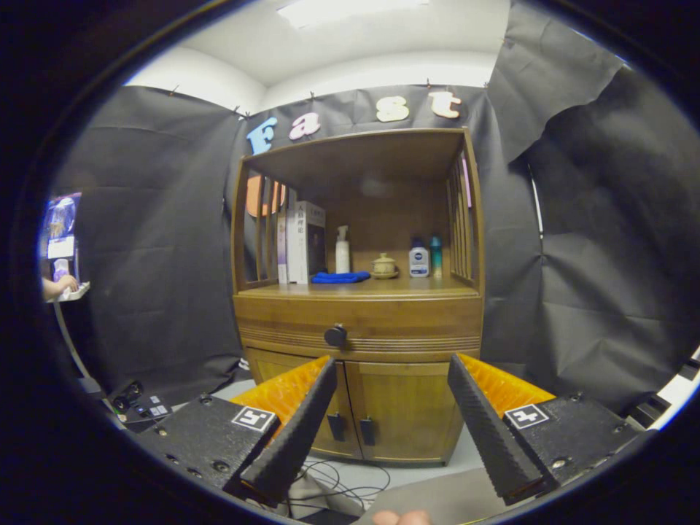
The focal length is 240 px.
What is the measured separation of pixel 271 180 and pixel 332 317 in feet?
1.680

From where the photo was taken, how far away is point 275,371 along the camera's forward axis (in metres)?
0.496

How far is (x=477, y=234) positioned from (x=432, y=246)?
1.096 ft

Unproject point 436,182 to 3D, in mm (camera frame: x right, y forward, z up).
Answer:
(282, 716, 315)

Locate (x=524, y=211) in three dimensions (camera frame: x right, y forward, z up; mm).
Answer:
(756, 802, 273)

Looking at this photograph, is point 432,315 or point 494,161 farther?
point 494,161

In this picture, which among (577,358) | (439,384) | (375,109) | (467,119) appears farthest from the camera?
(375,109)

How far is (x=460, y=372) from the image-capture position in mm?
112

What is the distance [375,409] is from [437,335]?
260mm

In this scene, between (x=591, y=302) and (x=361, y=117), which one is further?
(x=361, y=117)

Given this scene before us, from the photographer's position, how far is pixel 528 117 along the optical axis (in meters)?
0.561

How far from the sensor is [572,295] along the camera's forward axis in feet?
1.816

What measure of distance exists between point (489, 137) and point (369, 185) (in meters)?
0.760

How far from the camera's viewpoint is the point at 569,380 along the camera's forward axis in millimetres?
405

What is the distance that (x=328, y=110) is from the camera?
116.2 centimetres

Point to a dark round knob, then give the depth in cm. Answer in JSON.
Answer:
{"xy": [335, 335], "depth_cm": 40.6}

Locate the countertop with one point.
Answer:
[364, 289]

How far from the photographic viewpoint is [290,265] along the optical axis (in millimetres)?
691

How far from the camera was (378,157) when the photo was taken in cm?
54.2

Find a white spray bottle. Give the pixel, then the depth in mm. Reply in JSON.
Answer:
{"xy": [342, 250], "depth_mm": 767}

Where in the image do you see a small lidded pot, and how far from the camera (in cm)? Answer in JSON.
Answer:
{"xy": [383, 266], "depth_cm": 70.3}
